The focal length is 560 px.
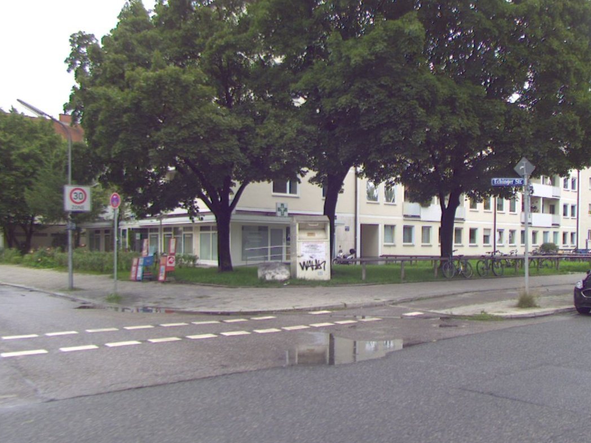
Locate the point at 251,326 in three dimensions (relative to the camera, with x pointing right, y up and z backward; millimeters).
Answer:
(-851, -1983, -10930)

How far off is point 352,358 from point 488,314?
26.9 m

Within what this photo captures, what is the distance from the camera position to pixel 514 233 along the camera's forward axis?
5308cm

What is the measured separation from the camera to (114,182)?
927 inches

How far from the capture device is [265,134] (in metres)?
18.0

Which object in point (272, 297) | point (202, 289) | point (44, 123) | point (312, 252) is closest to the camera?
point (272, 297)

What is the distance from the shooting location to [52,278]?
23.6 m

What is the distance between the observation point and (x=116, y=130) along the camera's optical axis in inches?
749

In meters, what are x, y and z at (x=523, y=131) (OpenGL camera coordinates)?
(7.82, 2.95, -19.07)

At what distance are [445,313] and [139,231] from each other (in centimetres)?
3540

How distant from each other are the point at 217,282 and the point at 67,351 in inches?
413

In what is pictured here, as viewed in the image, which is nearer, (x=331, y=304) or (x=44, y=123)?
(x=331, y=304)

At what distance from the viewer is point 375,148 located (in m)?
17.3

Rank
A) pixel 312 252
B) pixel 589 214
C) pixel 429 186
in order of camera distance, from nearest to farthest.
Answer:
pixel 312 252
pixel 429 186
pixel 589 214

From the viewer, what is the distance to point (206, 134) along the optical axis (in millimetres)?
16668

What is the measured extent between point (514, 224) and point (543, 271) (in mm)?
28195

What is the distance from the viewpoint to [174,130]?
1655cm

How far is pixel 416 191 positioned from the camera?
96.3 ft

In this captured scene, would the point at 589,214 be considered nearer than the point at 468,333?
No

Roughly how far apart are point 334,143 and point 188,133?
4853 millimetres

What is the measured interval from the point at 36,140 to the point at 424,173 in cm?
3242

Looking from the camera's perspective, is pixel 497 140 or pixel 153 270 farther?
pixel 153 270

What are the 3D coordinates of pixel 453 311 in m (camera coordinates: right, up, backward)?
(3.72, -2.04, -12.99)
